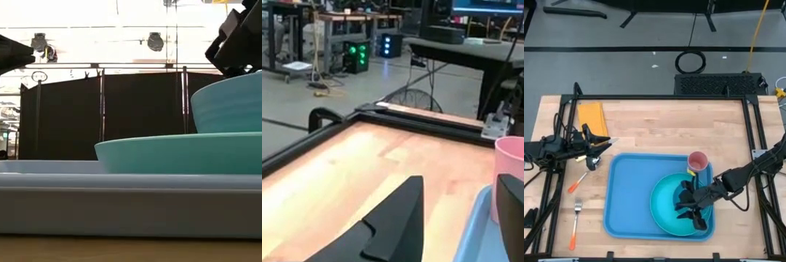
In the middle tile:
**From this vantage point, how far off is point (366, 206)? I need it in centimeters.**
48.7

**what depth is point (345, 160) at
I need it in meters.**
0.622

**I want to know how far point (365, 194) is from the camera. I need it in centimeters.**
51.8

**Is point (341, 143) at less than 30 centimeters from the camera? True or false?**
false

